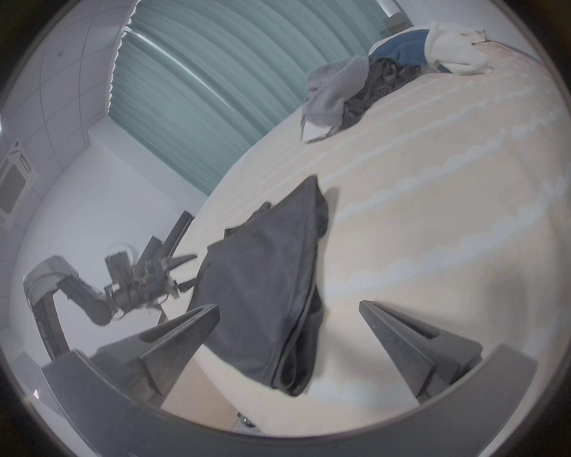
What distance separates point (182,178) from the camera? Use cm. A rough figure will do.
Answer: Around 231 cm.
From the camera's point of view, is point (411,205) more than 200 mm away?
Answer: no
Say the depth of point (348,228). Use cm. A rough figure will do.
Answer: That's 15 cm.
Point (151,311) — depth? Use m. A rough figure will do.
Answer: Close to 1.88 m.
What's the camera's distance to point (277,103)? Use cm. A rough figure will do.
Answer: 125 cm from the camera.
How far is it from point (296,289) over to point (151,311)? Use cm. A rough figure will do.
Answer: Roughly 314 cm in a straight line.
